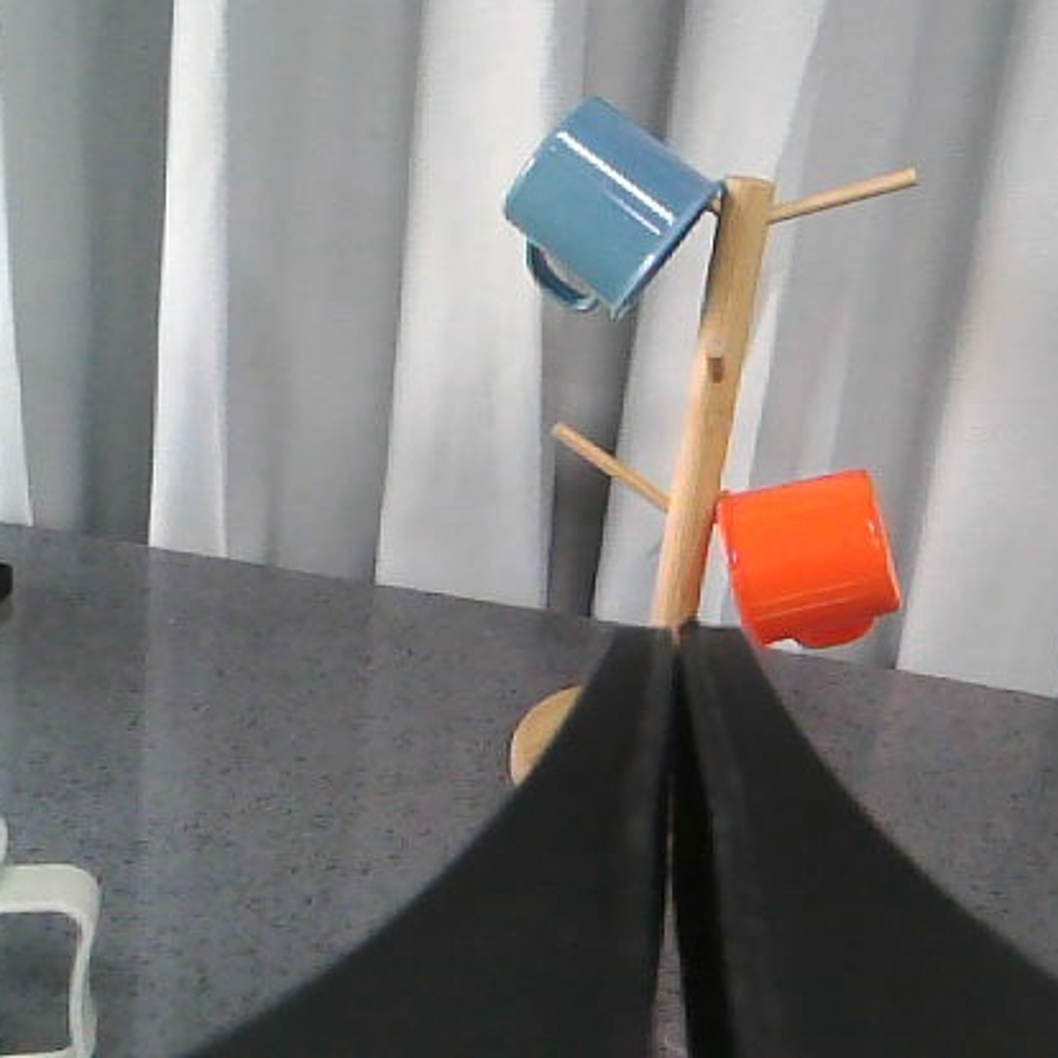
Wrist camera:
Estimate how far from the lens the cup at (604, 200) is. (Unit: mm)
505 mm
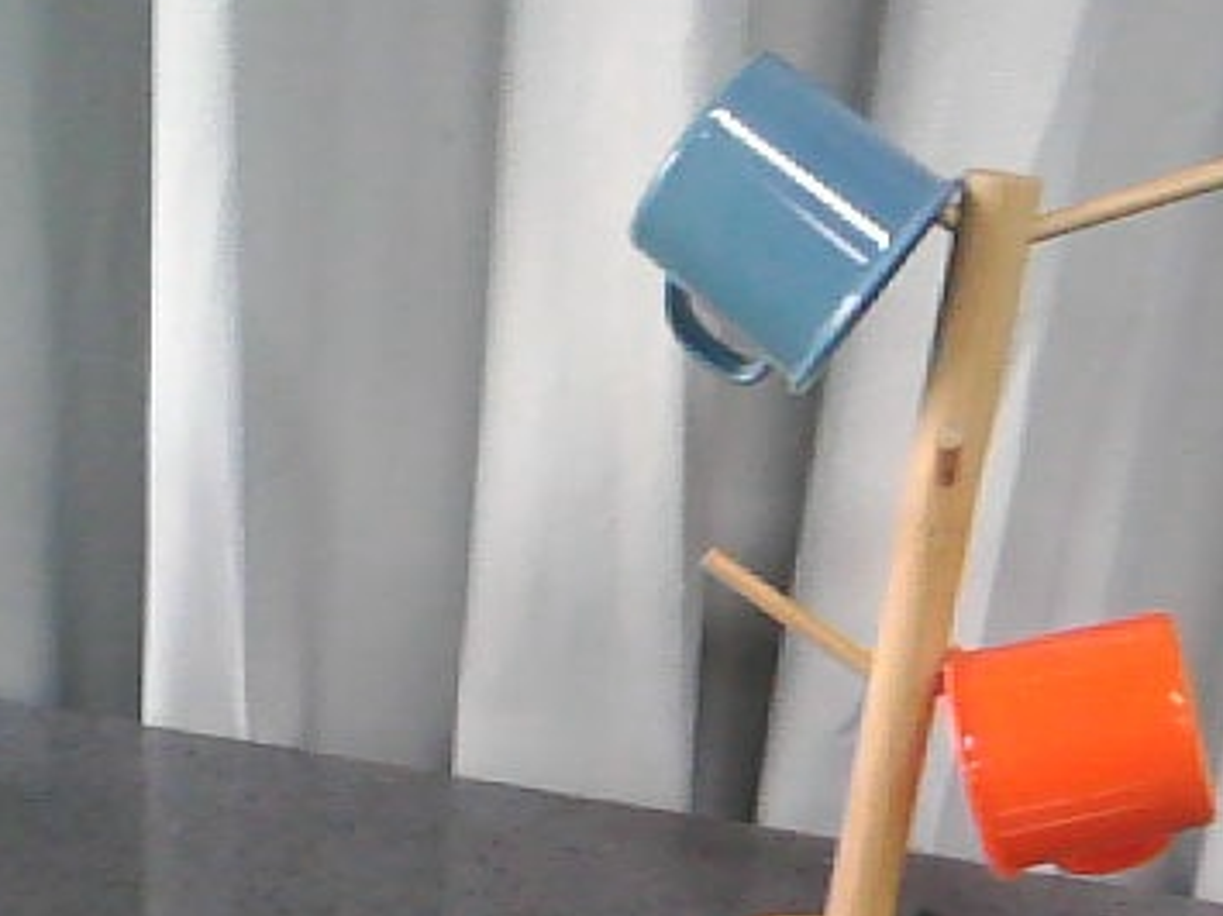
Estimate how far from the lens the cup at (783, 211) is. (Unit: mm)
453 mm
